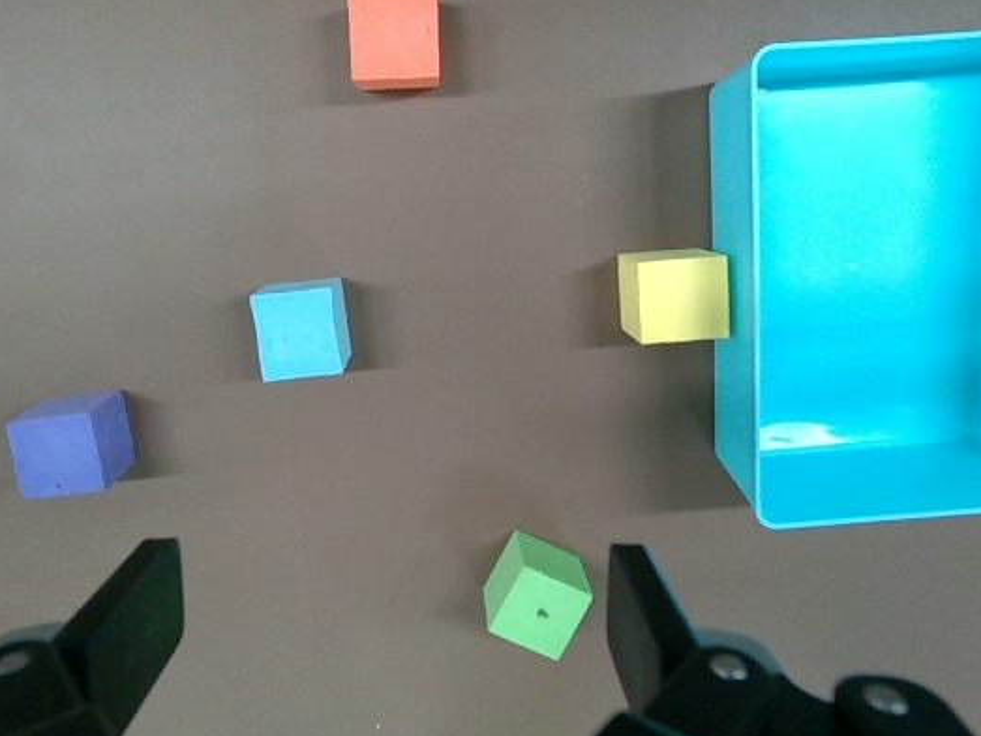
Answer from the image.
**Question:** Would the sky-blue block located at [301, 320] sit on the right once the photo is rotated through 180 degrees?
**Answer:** Yes.

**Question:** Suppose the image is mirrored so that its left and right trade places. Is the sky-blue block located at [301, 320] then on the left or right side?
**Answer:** Right.

